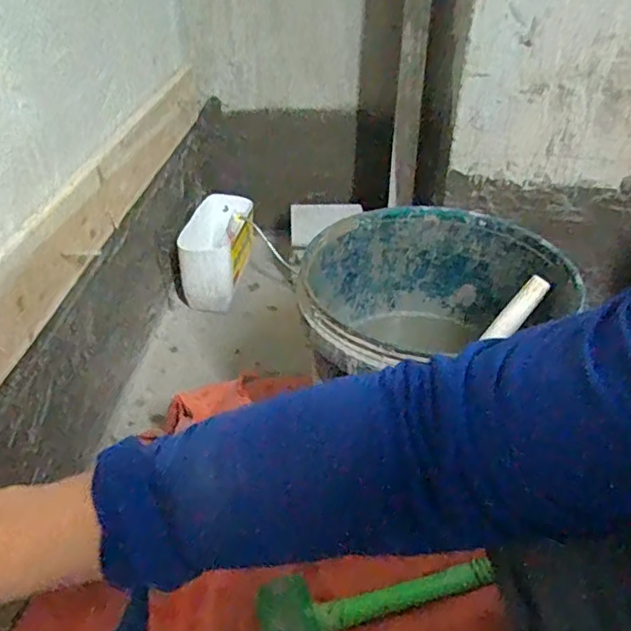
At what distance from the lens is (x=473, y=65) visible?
2.646 feet

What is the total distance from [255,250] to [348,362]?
717 millimetres

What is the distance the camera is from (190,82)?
112.5cm

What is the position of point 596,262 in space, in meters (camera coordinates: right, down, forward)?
(0.462, -0.087, 0.960)

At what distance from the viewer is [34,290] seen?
0.609 metres

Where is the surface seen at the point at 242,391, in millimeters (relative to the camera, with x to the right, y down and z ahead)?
(-106, 111, 853)

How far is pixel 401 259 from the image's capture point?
81.6 centimetres

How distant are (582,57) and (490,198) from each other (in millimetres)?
226

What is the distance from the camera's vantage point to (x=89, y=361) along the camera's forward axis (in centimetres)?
79.7

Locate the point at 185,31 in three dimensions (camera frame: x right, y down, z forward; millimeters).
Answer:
(-247, -540, 1112)

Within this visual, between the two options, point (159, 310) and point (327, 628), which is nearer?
point (327, 628)

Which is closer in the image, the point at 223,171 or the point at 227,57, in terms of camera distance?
the point at 227,57

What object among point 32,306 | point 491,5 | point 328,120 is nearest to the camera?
point 32,306

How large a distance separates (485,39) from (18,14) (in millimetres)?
569

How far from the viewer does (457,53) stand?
0.838 meters

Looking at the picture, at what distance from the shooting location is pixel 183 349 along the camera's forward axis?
1044mm

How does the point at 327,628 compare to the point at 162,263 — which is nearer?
the point at 327,628

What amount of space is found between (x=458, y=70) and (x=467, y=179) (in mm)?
160

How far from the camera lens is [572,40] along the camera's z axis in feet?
2.549

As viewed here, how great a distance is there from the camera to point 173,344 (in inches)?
41.09

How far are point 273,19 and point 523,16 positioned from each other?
1.753 ft

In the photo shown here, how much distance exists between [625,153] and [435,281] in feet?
1.109

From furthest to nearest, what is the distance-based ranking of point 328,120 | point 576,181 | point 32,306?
point 328,120, point 576,181, point 32,306
